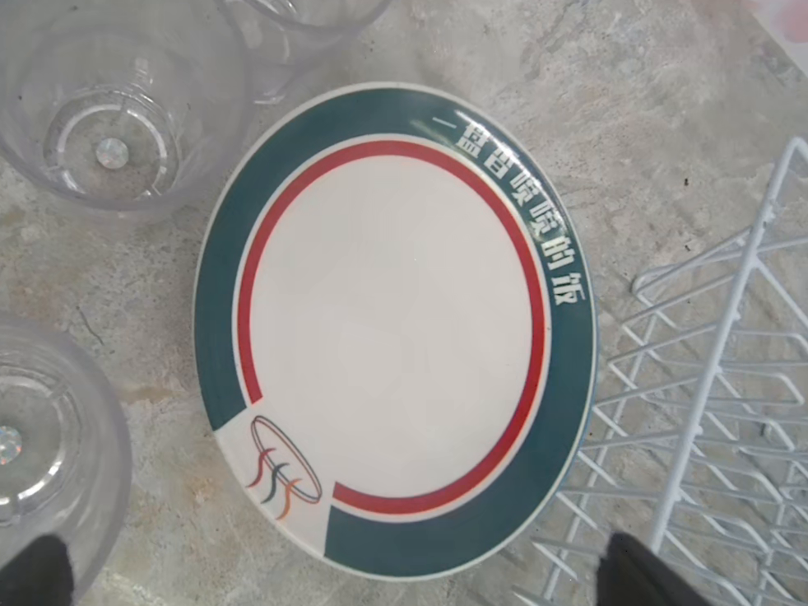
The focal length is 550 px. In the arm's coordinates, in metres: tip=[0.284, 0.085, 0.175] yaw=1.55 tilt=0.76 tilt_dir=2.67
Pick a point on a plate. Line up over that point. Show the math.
Plate: at (394, 305)
Spot straight below the gripper: (187, 447)
Offset right in the image ~ 0.088 m
Offset up in the image ~ 0.058 m
Image right, in the arm's axes = (cos(yaw), sin(yaw)) = (cos(1.55), sin(1.55)) = (0.021, 1.000)
Image up, in the arm's axes = (-sin(yaw), cos(yaw)) = (-1.000, 0.021)
Move = offset right * image right + offset up * image up = 0.088 * (0.021, 1.000) + 0.058 * (-1.000, 0.021) = (-0.056, 0.089) m
New position = tip + move = (0.284, 0.085) + (-0.056, 0.089) = (0.228, 0.174) m
Distance to move = sqrt((-0.056)**2 + 0.089**2) = 0.105 m
Already lined up (within 0.02 m)? 0.105 >= 0.02, so no
